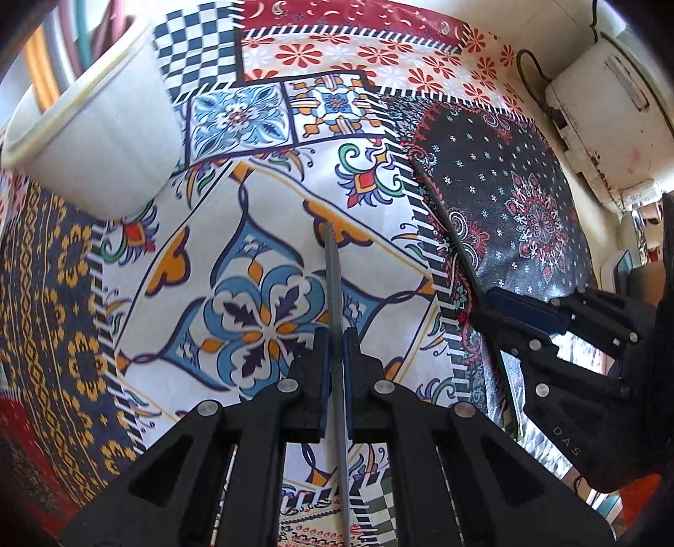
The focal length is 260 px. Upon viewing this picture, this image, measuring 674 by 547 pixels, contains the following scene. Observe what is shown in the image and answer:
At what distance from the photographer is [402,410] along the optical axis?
68 millimetres

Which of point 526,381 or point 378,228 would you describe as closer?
point 526,381

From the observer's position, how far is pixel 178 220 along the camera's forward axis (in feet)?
0.397

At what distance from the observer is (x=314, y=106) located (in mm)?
150

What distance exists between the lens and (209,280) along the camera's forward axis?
120 millimetres

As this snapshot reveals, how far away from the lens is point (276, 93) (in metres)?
0.147

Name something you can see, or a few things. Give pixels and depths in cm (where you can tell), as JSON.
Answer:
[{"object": "patchwork-patterned tablecloth", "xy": [261, 260], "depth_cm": 12.7}, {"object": "white plastic tub", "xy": [97, 138]}, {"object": "worn white appliance", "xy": [607, 117]}]

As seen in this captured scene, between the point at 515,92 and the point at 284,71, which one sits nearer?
the point at 284,71

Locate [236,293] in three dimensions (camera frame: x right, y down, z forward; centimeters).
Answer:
(-5.0, 1.1, 12.2)

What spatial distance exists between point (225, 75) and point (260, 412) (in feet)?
0.702

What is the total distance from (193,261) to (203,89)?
130mm

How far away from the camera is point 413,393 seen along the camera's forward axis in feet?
0.245

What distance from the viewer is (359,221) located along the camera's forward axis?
14.2 centimetres

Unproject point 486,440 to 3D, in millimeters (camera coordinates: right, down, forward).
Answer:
(42, 48, 52)

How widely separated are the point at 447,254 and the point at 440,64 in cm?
22.3

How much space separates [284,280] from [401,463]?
9.9 centimetres

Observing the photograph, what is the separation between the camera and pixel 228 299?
0.120 meters

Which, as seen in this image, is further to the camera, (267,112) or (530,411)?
(267,112)
